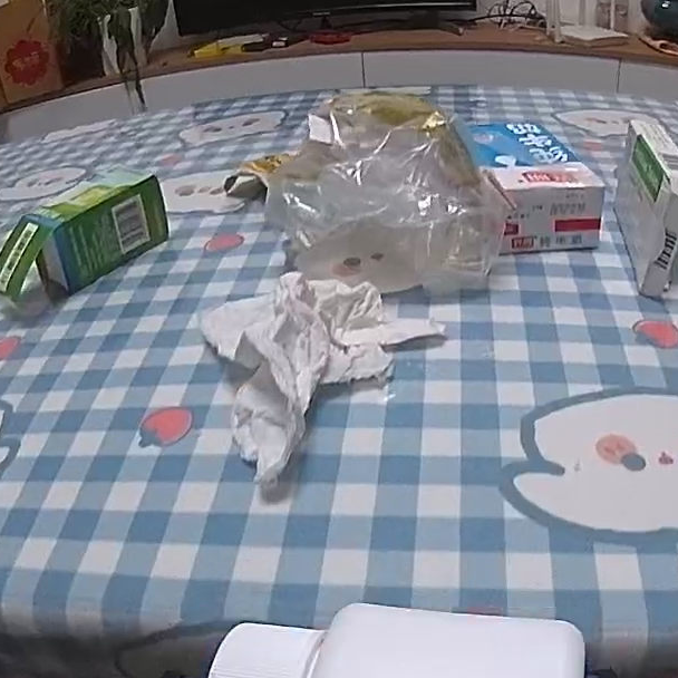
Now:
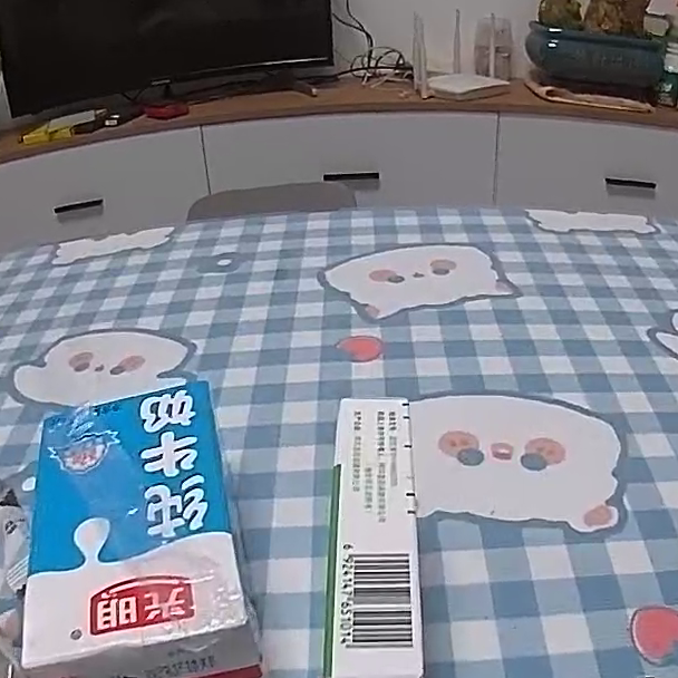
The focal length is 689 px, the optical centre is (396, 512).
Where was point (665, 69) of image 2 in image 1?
out of view
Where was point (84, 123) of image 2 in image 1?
[252, 43]
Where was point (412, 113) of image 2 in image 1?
[544, 53]
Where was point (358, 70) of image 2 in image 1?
[495, 16]
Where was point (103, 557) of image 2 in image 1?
[518, 165]
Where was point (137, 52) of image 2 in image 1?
out of view
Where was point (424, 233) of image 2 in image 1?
[610, 104]
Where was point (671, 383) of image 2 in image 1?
out of view
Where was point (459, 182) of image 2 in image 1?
hidden
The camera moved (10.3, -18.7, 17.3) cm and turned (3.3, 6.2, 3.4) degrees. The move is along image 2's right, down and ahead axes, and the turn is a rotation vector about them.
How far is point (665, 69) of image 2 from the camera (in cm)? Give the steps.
Same point in image 1: out of view, so can't triangulate
Estimated depth ~ 114.2 cm
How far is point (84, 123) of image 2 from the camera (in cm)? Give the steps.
Same point in image 1: (252, 43)
Lens distortion: too large to triangulate
Estimated depth ~ 114.4 cm
